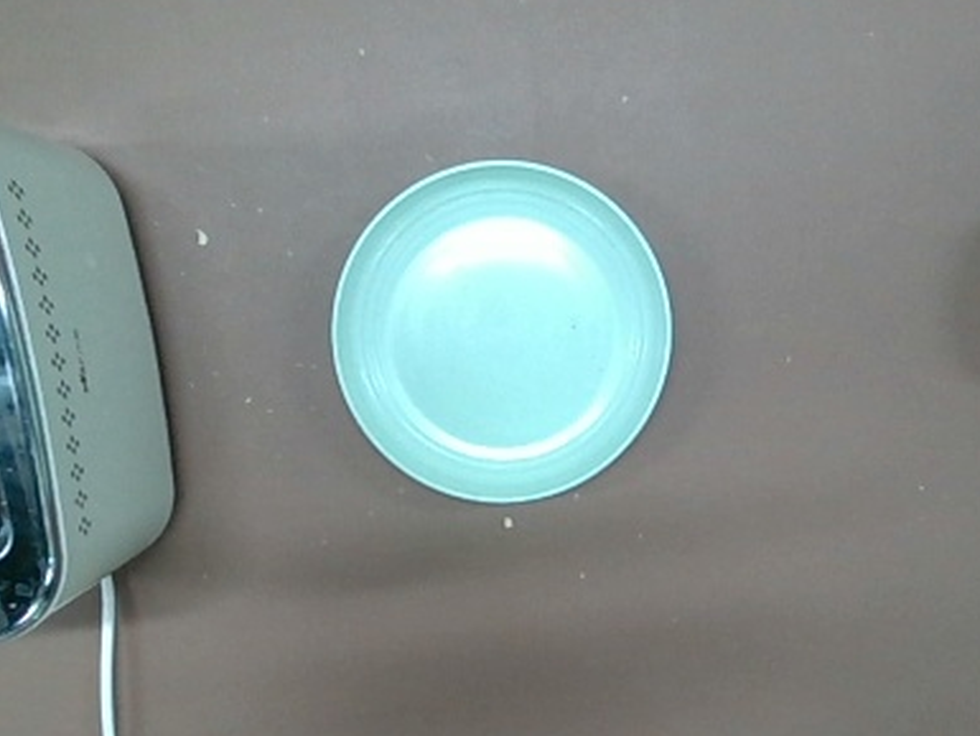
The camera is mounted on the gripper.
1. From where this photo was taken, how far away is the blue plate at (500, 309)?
592 millimeters
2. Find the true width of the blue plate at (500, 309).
198 millimeters
